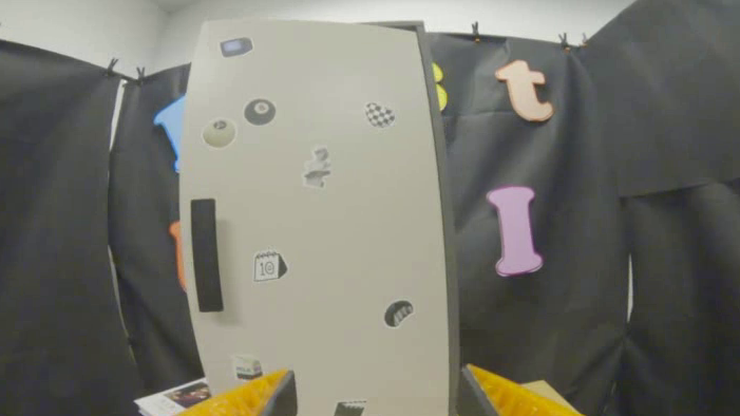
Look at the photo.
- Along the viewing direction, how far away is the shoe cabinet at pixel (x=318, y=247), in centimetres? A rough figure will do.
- 41cm
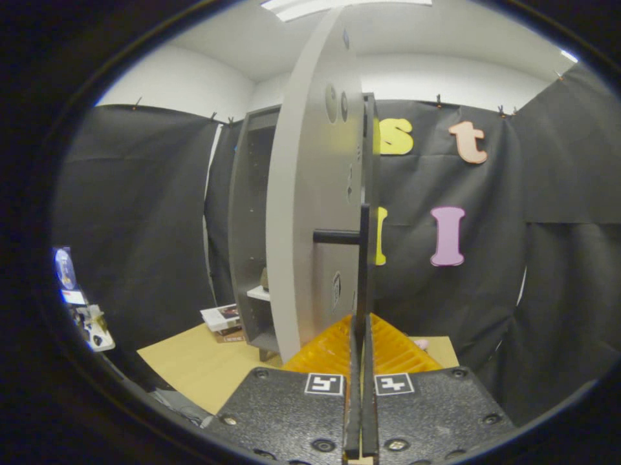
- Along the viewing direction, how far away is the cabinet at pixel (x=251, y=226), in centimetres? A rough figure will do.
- 63cm
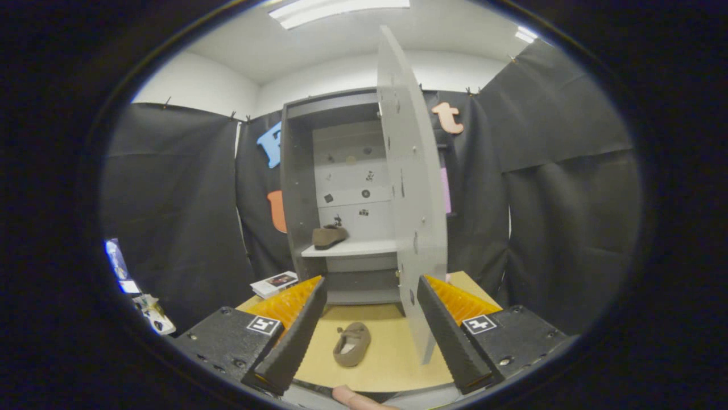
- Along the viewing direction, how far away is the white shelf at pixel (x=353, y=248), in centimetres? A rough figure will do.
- 59cm
